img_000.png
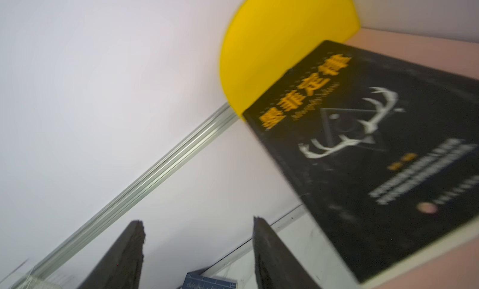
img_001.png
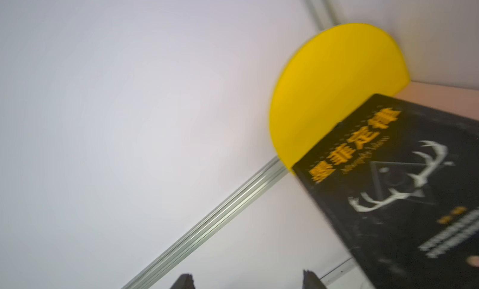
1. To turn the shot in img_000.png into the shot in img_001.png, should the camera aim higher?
yes
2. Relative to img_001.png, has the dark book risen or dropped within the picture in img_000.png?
risen
